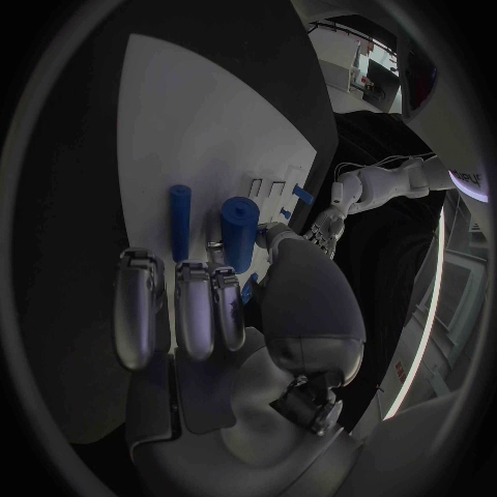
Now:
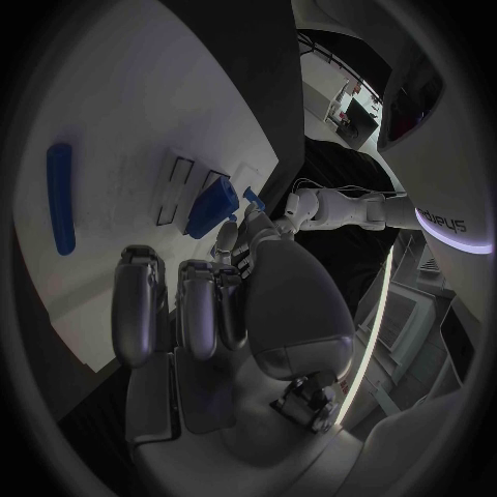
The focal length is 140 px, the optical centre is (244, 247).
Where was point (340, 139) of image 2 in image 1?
[368, 105]
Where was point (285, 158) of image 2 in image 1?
[321, 146]
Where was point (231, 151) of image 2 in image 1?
[282, 161]
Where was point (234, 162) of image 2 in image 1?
[284, 168]
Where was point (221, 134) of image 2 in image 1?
[274, 151]
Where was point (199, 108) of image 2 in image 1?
[259, 139]
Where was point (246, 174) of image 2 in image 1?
[293, 174]
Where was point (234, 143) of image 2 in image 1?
[283, 154]
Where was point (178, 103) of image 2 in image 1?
[247, 141]
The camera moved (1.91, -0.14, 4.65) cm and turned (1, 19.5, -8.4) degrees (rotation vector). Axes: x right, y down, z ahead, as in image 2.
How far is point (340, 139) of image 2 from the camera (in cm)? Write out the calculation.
In image 1: (368, 105)
Lens distortion: too large to triangulate
Depth by eye ≈ 115.0 cm
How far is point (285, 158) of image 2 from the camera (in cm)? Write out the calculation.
In image 1: (321, 146)
Lens distortion: too large to triangulate
Depth by eye ≈ 34.7 cm
